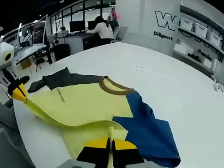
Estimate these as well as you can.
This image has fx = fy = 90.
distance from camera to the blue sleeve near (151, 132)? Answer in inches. 7
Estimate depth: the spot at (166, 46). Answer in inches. 83
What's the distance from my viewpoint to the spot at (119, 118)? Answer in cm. 23
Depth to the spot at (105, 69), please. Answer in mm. 461
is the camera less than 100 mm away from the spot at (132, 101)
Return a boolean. false
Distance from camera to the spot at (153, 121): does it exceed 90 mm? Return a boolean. true
